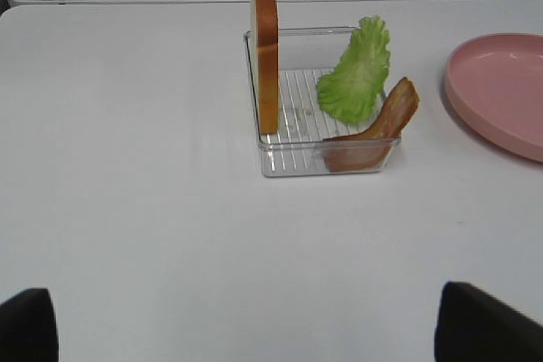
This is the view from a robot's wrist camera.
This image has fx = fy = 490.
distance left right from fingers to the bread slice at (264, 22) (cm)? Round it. Right 2 cm.
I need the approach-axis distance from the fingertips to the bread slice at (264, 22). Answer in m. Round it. Approx. 0.37 m.
